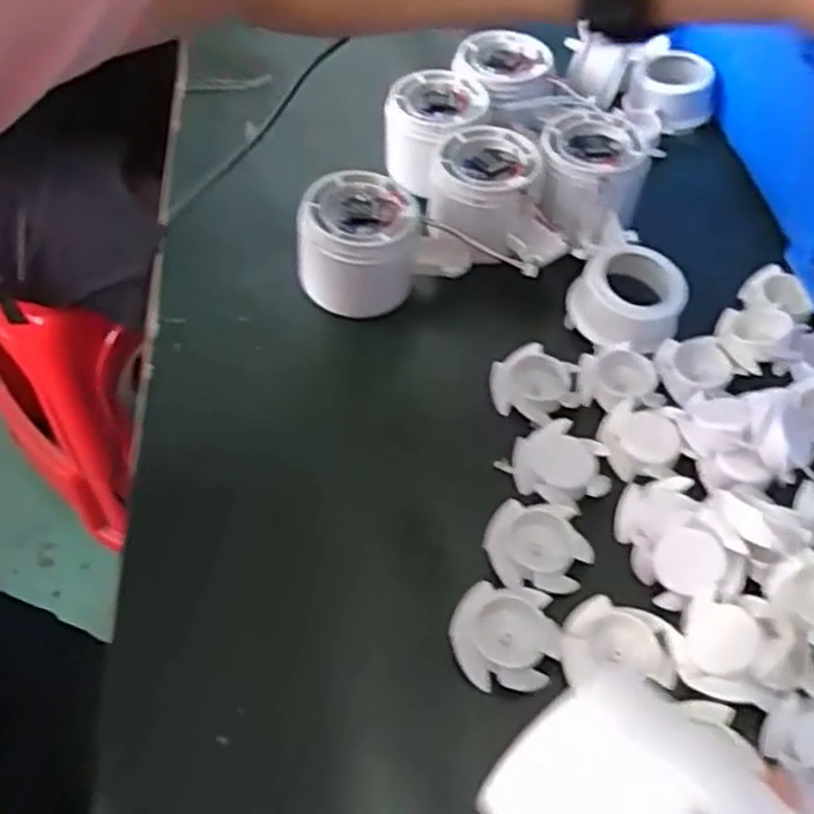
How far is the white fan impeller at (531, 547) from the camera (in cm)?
32.9
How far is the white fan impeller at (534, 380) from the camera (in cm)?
38.3
